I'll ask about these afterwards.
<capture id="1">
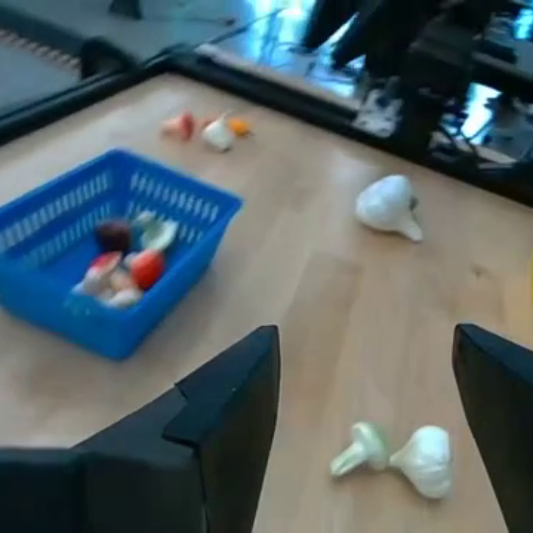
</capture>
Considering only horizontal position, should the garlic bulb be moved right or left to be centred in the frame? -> Left
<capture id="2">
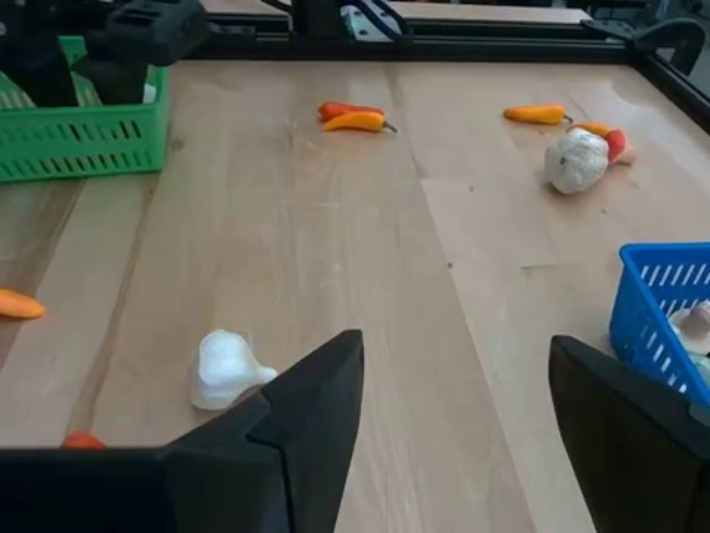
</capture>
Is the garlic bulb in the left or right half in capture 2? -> Right
